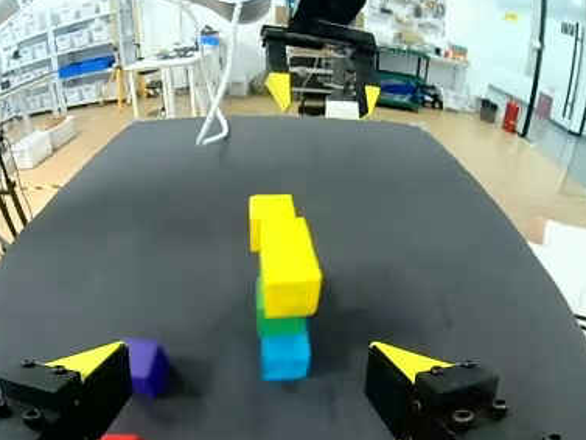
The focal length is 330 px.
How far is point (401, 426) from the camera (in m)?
0.07
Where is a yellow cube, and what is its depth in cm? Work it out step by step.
Position in the image: (289, 266)
Edge pixels: (260, 268), (319, 268)
Span in pixels = 319 - 260 = 59 px
Real span ~ 3.3 cm
Distance = focal length * real span / span in pixels = 330 * 3.3 / 59 = 18.5 cm
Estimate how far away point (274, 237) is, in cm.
20.5
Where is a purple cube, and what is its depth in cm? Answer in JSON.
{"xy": [148, 359], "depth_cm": 19.5}
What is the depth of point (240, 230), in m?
0.36
